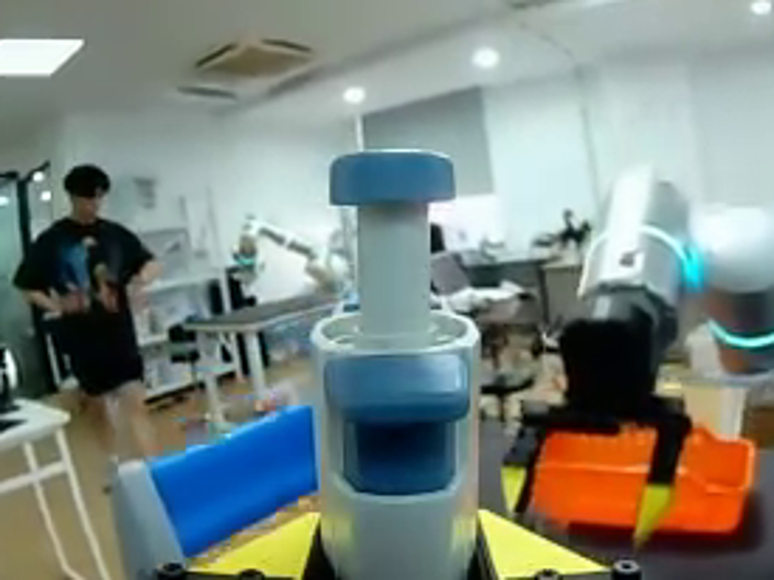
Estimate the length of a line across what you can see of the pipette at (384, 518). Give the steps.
True size ≈ 2.6 cm
Endpoints: (319, 518), (477, 518)
Size in pixels = 477 − 319 = 158 px
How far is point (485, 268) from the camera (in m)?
5.635
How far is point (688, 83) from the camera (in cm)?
464.6
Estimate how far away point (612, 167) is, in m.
5.173
